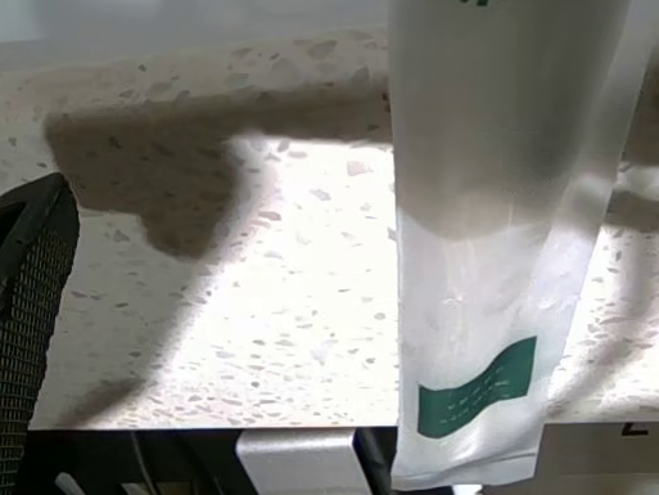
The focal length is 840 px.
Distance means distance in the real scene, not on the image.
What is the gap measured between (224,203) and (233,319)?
4.3 centimetres

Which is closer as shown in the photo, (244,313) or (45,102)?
(45,102)

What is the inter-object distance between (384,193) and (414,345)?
32mm

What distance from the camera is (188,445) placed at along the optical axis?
35.7 centimetres

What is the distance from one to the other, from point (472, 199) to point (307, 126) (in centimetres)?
3.2

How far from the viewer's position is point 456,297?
145 mm

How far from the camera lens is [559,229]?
0.460 feet

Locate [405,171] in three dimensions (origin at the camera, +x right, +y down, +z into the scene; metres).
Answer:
(0.011, -0.011, 0.122)

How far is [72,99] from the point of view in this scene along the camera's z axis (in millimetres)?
144

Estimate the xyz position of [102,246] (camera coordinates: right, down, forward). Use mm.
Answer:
(-47, 0, 171)

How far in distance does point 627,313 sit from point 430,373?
0.145 ft

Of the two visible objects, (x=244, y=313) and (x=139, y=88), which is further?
(x=244, y=313)

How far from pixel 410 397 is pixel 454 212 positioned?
2.74 inches

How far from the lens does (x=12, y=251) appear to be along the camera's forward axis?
0.324 ft

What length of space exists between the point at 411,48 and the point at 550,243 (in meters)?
0.056

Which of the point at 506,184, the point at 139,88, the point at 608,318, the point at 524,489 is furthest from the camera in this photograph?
the point at 524,489

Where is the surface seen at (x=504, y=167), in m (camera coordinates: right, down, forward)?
(0.024, -0.011, 0.116)

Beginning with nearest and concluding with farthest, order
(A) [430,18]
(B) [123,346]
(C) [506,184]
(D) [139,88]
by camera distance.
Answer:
(A) [430,18]
(C) [506,184]
(D) [139,88]
(B) [123,346]

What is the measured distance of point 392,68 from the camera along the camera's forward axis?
0.106 m

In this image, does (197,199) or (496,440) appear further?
(496,440)

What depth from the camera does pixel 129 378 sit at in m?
0.222

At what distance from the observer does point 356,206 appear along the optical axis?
154 mm

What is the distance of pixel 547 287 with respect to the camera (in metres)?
0.161
